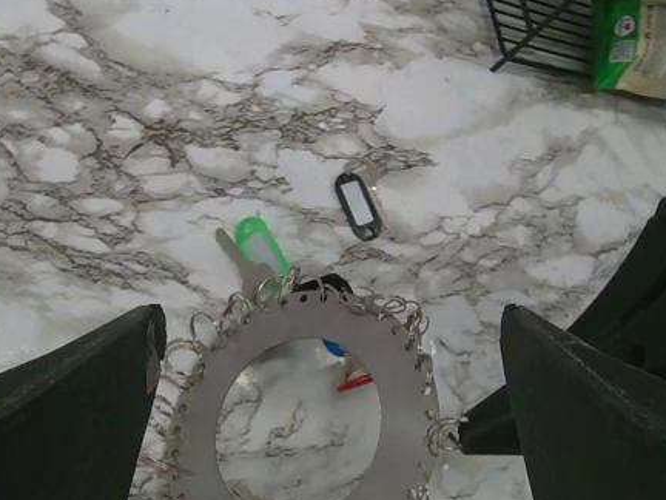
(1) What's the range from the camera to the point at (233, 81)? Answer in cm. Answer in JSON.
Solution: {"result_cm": 39.7}
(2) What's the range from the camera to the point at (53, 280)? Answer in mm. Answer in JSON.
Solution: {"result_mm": 313}
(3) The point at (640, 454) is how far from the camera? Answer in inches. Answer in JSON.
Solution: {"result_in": 3.0}
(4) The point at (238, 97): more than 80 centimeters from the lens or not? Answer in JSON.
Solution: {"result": false}
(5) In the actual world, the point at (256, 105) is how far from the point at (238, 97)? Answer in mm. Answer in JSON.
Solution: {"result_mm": 13}
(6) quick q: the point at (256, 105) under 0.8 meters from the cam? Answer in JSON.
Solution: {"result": true}
